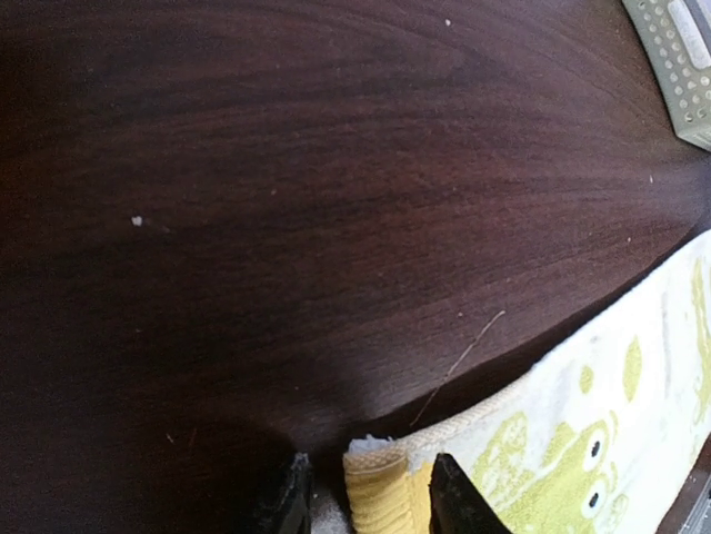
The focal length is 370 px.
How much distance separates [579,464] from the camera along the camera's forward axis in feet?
0.490

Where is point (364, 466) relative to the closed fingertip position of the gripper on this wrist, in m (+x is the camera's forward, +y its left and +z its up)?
(0.003, 0.001, 0.000)

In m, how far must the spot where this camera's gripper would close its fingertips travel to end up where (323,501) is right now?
0.020

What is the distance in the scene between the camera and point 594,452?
6.18 inches

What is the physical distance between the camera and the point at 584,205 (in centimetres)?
16.6

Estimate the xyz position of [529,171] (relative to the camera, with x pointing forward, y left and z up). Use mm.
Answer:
(147, -71, 46)

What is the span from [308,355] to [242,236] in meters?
0.036

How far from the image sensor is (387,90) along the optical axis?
11.8 cm

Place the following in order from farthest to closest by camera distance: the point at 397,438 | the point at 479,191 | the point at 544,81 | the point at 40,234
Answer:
1. the point at 544,81
2. the point at 479,191
3. the point at 397,438
4. the point at 40,234

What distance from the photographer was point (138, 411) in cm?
7.9

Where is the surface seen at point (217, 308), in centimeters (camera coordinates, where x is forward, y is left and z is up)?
(9.0, 3.8, -0.8)

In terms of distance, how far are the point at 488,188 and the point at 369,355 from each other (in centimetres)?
7.7

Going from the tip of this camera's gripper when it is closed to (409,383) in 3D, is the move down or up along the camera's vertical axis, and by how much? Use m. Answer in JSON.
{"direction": "up", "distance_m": 0.020}

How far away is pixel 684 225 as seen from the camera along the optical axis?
255 millimetres

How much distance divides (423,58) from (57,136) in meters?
0.128

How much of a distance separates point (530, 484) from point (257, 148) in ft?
0.531

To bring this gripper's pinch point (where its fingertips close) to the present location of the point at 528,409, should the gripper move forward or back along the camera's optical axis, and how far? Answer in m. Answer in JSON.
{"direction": "forward", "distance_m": 0.038}

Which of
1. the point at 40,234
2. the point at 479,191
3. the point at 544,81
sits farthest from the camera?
the point at 544,81

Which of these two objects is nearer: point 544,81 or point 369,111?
point 369,111

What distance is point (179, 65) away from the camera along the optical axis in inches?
3.45

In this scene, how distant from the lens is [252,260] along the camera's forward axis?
9.5cm

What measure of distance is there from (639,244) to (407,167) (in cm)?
18.1

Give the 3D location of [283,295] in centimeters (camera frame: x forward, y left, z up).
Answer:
(9.8, 2.2, -0.5)

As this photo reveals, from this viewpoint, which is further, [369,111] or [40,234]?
[369,111]

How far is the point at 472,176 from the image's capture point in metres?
0.131

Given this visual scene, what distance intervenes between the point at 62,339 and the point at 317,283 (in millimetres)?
71

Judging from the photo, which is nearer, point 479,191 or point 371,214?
point 371,214
